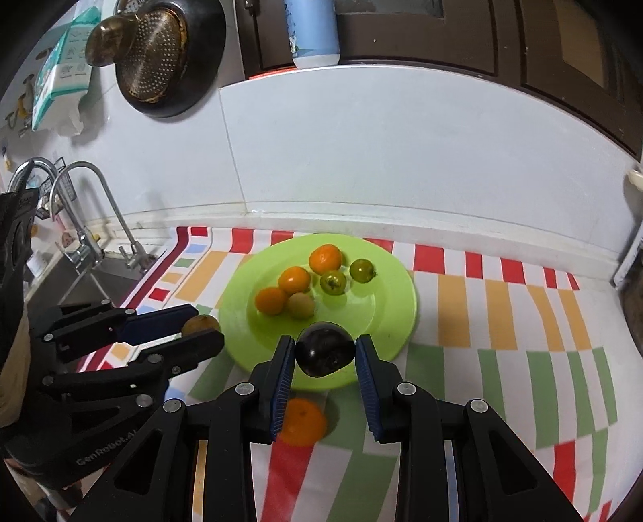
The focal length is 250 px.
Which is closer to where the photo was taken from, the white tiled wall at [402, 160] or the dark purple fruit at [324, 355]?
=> the dark purple fruit
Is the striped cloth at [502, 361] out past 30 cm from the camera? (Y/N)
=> N
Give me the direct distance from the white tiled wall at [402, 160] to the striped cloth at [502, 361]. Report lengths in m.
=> about 0.258 m
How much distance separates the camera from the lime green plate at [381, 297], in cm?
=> about 27.0 cm
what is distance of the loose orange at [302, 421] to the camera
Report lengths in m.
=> about 0.161 m
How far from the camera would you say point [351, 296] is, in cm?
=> about 28.1 cm
